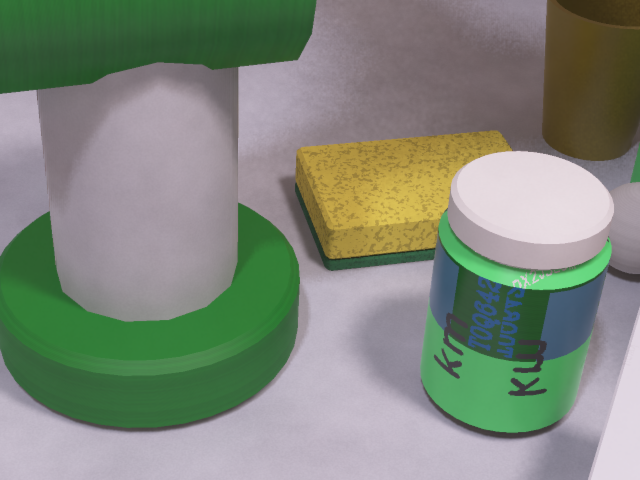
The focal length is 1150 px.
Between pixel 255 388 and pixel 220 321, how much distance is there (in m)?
0.032

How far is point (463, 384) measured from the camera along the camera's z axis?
1.439ft

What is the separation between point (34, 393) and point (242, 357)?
0.274 feet

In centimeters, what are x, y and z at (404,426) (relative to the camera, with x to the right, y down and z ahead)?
(3.3, 7.3, 45.3)

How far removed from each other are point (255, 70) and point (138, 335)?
287 millimetres

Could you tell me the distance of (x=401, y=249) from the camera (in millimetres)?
533

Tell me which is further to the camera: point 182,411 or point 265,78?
point 265,78

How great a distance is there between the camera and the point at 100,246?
425 millimetres

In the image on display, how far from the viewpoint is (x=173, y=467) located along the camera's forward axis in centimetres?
43.0

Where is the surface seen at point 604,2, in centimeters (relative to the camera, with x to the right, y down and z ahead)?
(15.5, -12.9, 62.5)

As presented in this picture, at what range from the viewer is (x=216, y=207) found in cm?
43.2

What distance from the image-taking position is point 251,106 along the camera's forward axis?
2.138 ft

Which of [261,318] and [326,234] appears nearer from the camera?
[261,318]

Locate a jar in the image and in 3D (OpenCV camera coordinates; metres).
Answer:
[515, 290], at (0.069, 0.018, 0.405)

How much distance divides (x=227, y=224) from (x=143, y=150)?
0.057 m

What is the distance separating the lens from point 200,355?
1.413 feet

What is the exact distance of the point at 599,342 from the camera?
0.500 metres
